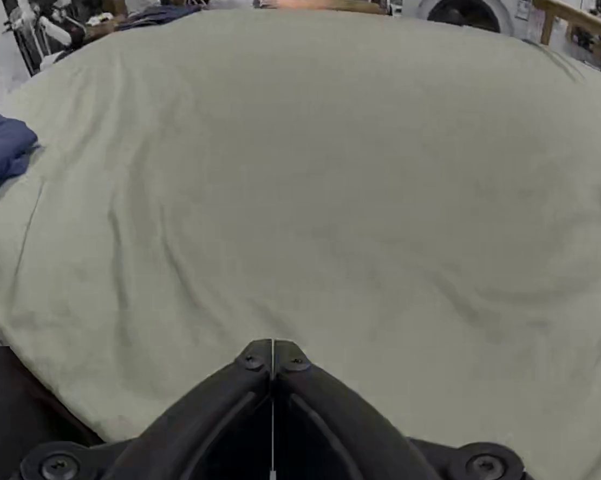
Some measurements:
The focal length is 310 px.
the point at (477, 418) depth value - 14.4 cm
the point at (502, 331) camera distance - 17.4 cm
line length the point at (477, 418) to the point at (359, 26) - 81.5 cm
distance from camera to the point at (255, 113) - 34.4 cm
lens-to-point at (131, 99) distance - 40.1 cm
